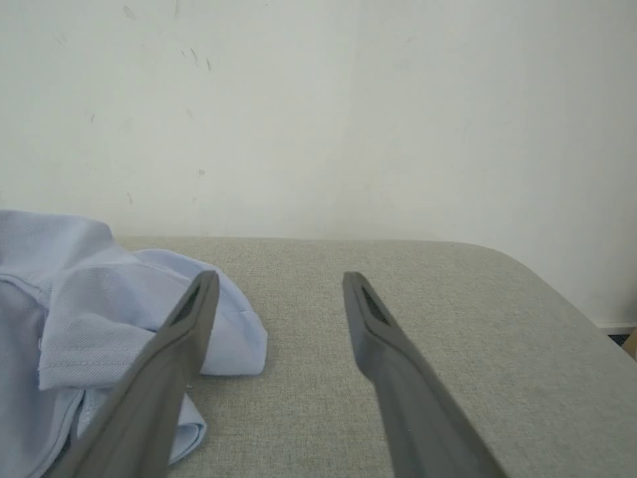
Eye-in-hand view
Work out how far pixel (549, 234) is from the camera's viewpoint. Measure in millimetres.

~633 mm

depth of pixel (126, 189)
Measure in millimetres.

~505 mm

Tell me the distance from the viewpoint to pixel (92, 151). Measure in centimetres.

~46.7 cm

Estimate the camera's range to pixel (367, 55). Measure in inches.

~17.5 in

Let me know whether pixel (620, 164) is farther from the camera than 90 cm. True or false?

false

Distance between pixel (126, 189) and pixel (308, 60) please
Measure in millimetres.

~346 mm

